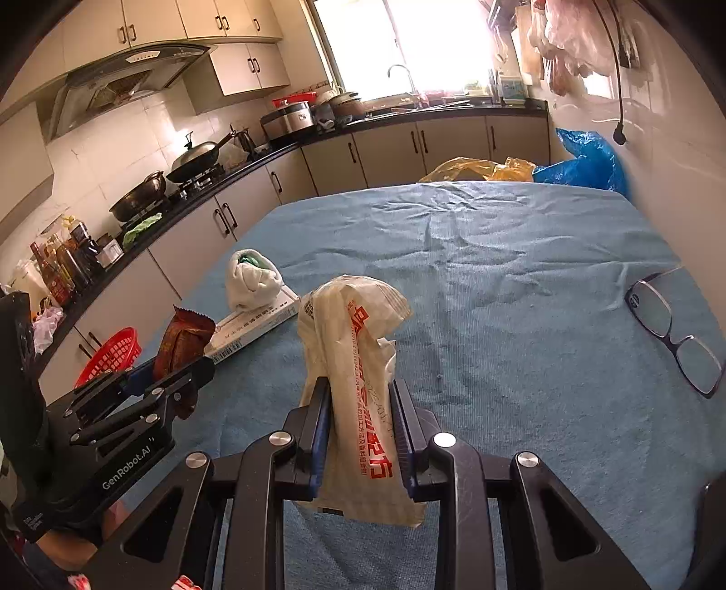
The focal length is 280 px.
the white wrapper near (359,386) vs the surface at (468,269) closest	white wrapper near (359,386)
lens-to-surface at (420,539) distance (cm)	10.4
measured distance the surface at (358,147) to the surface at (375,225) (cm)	131.0
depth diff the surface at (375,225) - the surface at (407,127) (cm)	-84.9
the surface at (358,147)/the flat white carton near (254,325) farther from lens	surface at (358,147)
